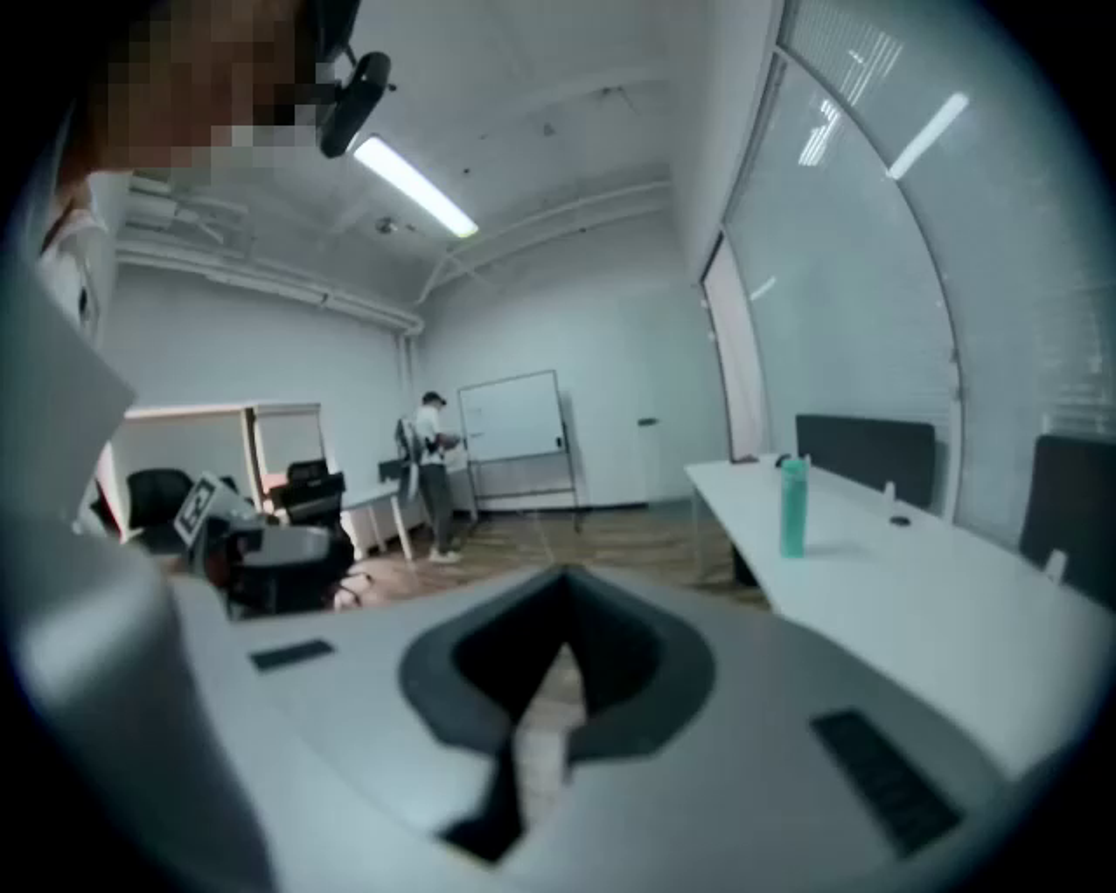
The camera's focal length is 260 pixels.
Measured across, the whiteboard seen at (513,417) comes to 1.1 m.
Along the camera's viewing axis, the whiteboard seen at (513,417) is 2.7 m out.
